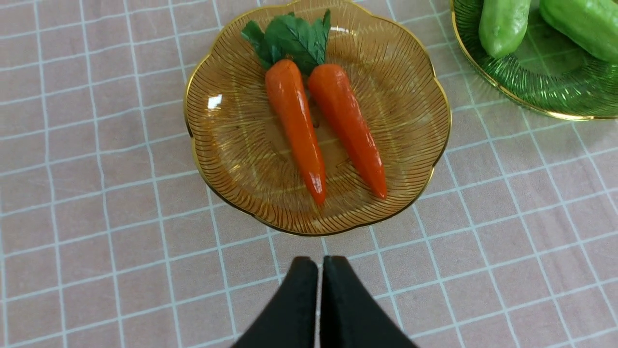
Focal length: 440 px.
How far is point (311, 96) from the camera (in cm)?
44.6
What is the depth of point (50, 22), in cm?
47.3
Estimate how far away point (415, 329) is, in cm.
38.7
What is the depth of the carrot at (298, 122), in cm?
44.0
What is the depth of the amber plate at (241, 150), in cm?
41.6
